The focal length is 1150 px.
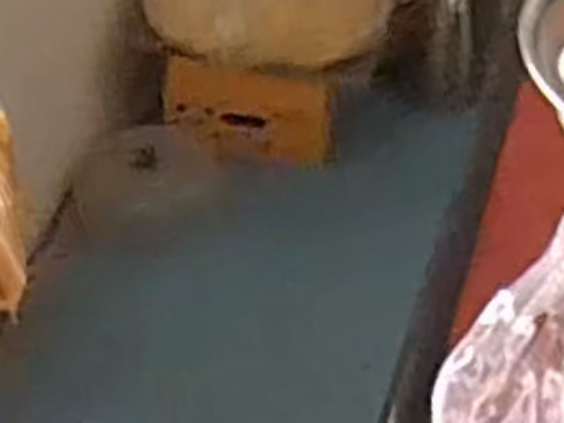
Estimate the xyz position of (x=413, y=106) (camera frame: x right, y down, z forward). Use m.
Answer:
(0.218, -0.174, 1.899)

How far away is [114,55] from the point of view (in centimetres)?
186.9

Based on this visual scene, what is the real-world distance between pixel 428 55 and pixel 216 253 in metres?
0.480

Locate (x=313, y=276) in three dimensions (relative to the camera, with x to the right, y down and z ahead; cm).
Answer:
(5.1, 10.6, 187.4)

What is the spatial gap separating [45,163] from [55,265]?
16.6cm

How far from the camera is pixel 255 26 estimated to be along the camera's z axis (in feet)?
5.880

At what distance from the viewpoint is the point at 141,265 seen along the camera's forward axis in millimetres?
1892

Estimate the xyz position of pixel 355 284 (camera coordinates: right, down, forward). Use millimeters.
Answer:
(121, 120, 1875)

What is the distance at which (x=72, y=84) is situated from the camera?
1.867 m

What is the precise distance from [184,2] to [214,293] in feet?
1.540

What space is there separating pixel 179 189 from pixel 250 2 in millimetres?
326

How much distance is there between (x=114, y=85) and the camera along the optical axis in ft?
6.151

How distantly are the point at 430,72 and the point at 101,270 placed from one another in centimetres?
63.4

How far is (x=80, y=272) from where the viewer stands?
1.882 metres

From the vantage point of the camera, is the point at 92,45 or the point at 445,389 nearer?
the point at 445,389

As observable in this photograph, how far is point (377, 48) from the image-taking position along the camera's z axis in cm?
186.3

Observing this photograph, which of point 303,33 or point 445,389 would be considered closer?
point 445,389

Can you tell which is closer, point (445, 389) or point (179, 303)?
point (445, 389)

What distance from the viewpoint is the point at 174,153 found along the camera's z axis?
6.198ft

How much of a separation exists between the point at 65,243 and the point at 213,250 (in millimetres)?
241

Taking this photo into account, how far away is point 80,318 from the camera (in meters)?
1.880
